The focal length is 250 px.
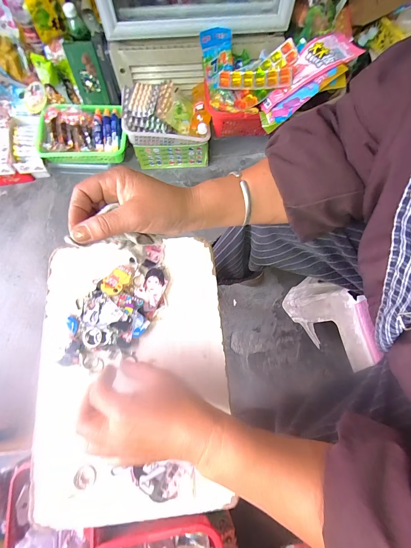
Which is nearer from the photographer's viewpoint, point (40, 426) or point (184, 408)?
point (184, 408)

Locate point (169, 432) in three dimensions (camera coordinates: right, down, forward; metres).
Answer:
(-0.031, 0.137, 0.220)

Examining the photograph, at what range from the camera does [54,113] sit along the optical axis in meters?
0.788

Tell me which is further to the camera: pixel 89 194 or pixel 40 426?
pixel 40 426

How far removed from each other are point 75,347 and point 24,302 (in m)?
0.622

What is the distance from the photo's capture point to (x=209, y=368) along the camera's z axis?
1.074ft

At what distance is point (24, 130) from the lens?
789 millimetres

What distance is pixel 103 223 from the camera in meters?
0.228

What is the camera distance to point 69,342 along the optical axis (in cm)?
32.7

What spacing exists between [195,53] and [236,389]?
3.183 feet

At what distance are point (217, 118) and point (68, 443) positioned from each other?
0.843m

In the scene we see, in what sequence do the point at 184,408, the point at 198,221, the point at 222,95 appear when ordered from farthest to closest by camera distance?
1. the point at 222,95
2. the point at 198,221
3. the point at 184,408

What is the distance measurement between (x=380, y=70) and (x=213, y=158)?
729 millimetres

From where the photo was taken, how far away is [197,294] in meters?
0.355

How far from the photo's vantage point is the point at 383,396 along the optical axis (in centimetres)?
32.0

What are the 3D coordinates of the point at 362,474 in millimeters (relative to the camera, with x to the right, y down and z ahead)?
(123, 157, 200)

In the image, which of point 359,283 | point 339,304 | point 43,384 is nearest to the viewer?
point 43,384

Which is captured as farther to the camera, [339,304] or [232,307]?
[232,307]

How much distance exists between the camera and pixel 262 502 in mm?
216

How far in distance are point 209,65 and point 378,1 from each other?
0.537m

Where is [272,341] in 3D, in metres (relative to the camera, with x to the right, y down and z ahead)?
(0.206, 0.208, 0.780)

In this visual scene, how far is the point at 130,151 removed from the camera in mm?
878

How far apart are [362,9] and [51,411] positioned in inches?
49.08
